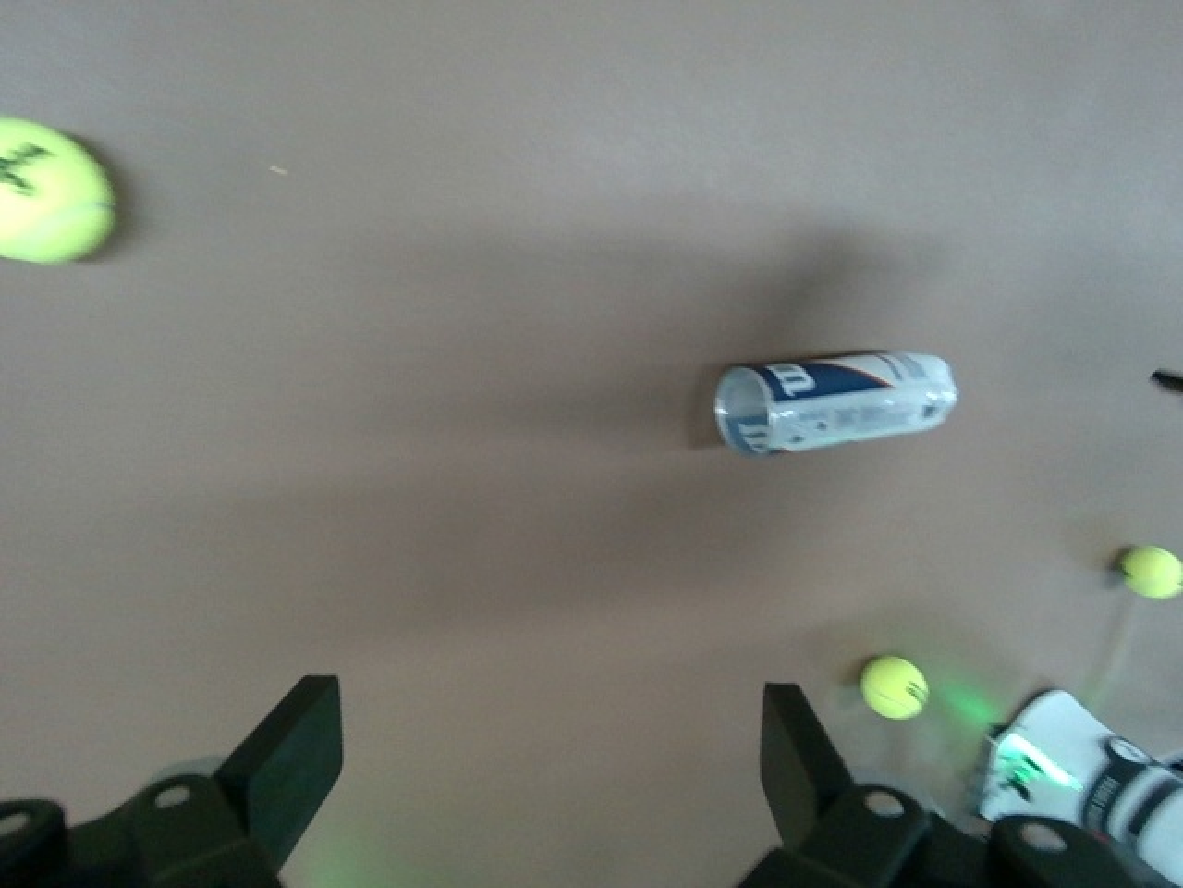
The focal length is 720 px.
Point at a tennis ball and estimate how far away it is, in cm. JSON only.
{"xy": [56, 193], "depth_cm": 34.6}
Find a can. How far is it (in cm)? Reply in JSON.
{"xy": [823, 402], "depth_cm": 58.0}
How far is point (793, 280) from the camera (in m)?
0.61
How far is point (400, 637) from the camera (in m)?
0.57
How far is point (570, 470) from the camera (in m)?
0.58
